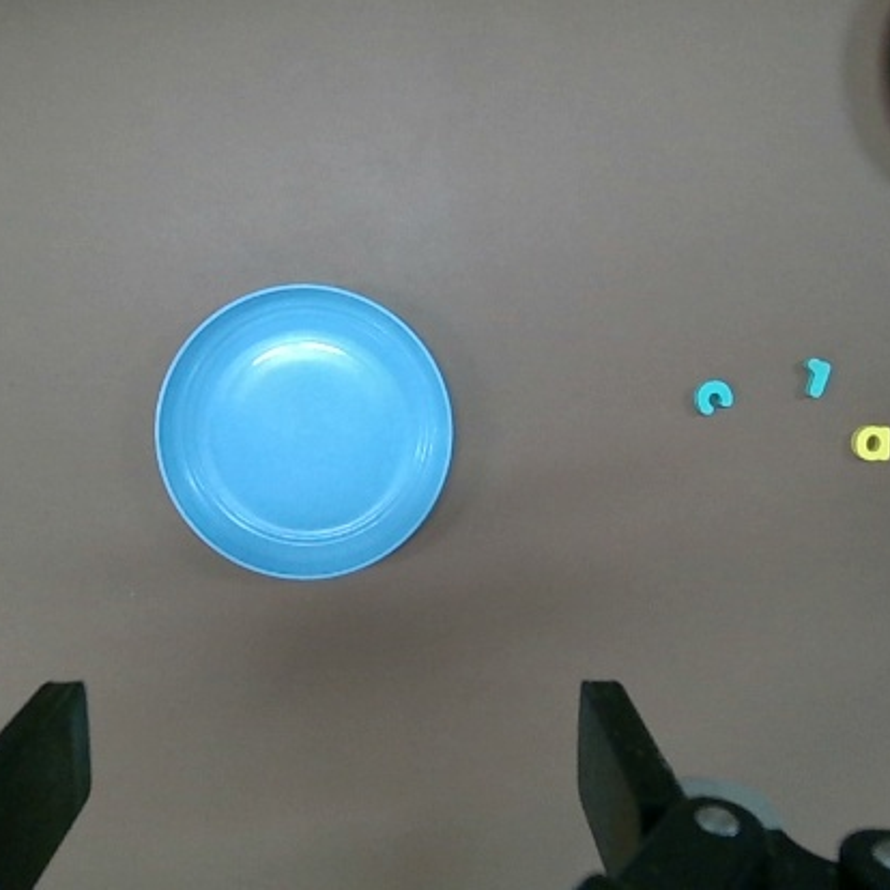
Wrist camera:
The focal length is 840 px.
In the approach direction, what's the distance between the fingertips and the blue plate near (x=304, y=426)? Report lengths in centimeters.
About 41.2 centimeters.
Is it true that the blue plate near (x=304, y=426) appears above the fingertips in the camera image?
Yes.
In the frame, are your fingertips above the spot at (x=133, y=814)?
Yes.
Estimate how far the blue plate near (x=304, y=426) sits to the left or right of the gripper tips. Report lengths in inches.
It's 1.9 inches to the left.
